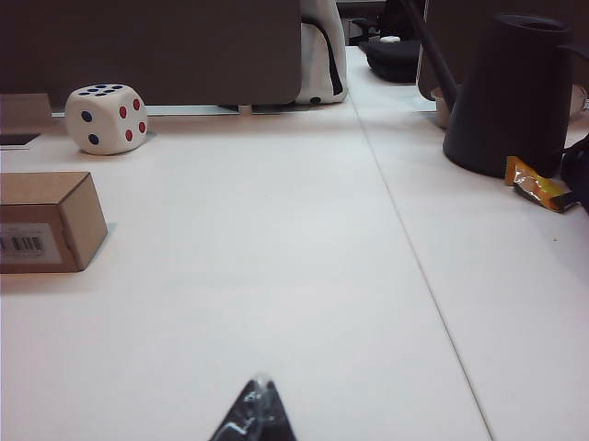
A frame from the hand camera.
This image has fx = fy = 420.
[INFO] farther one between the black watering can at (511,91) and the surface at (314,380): The black watering can at (511,91).
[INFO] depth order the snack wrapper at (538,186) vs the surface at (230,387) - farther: The snack wrapper at (538,186).
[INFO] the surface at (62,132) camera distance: 67.3 centimetres.
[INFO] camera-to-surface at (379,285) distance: 34.3 centimetres.
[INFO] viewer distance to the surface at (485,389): 25.8 centimetres.
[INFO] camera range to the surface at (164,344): 29.2 centimetres.
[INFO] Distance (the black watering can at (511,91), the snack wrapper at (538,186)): 11.1 centimetres.
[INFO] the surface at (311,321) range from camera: 31.0 centimetres.
